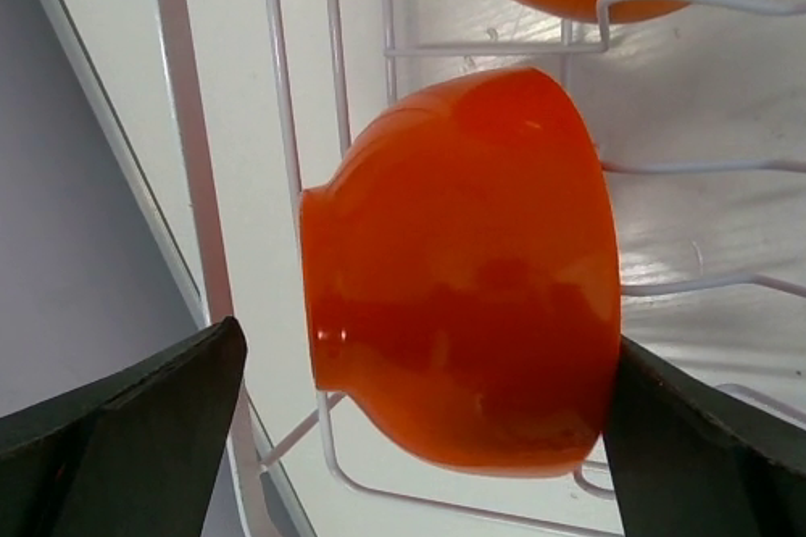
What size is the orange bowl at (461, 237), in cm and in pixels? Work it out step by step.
Actual size ≈ 8.4 cm
Edge pixels: (447, 82), (475, 471)
Size in pixels = √((475 − 447)² + (471 − 82)²) = 390 px
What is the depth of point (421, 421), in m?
0.126
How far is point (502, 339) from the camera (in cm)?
11.8
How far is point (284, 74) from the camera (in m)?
0.218
